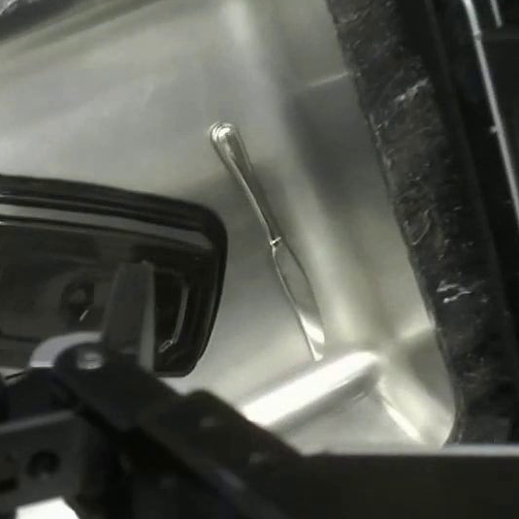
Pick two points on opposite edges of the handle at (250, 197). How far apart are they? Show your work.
Actual span ~ 11.3 cm
Edges: (219, 122), (271, 245)
Span in the image = sqrt((271 - 219)**2 + (245 - 122)**2) = 134 px
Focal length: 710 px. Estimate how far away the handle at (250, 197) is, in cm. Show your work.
Distance = focal length * actual span / span in the image = 710 * 11.3 / 134 = 59.9 cm
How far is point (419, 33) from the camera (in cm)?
42.0
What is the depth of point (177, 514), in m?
0.095
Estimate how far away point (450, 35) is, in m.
0.390
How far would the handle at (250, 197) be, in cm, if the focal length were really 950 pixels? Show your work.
Distance = focal length * actual span / span in the image = 950 * 11.3 / 134 = 80.1 cm
